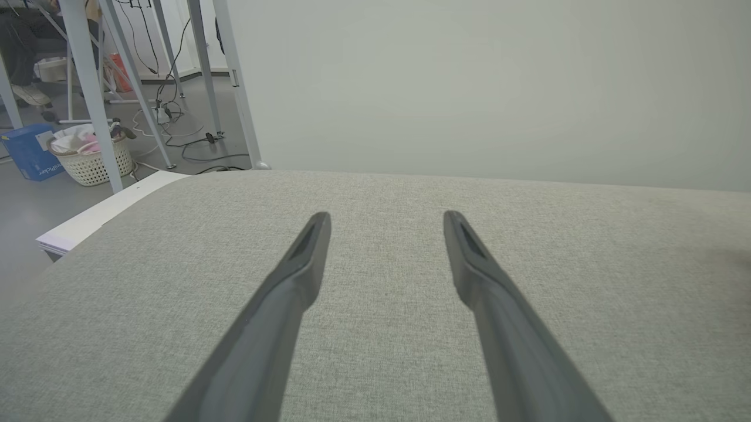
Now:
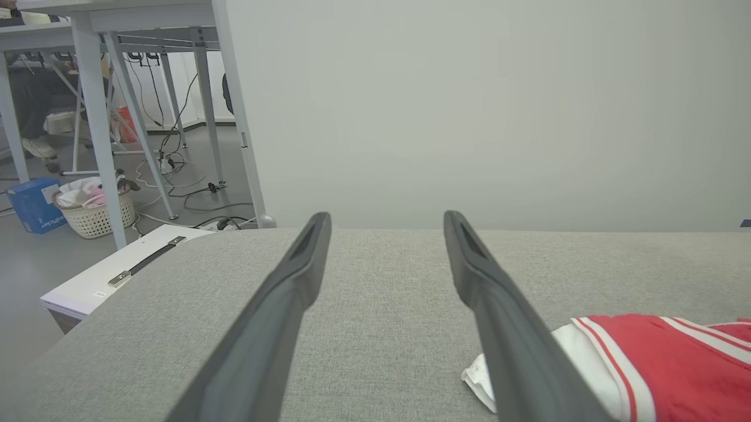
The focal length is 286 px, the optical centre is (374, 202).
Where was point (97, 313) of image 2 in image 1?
[79, 247]
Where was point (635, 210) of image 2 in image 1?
[649, 167]
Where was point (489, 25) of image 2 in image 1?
out of view
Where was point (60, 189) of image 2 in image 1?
[54, 135]
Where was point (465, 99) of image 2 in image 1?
[478, 33]
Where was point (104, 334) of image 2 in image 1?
[83, 266]
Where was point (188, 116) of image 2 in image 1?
[184, 65]
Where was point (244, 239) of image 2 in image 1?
[234, 178]
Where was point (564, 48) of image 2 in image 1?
out of view
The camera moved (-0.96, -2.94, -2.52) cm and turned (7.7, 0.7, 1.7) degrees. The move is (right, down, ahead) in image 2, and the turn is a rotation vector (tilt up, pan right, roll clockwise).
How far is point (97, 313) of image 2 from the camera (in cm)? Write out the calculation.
Same point in image 1: (79, 247)
Lens distortion: too large to triangulate
Depth by eye: about 31.1 cm
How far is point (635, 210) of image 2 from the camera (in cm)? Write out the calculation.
Same point in image 1: (649, 167)
Lens distortion: too large to triangulate
Depth by eye: about 61.1 cm
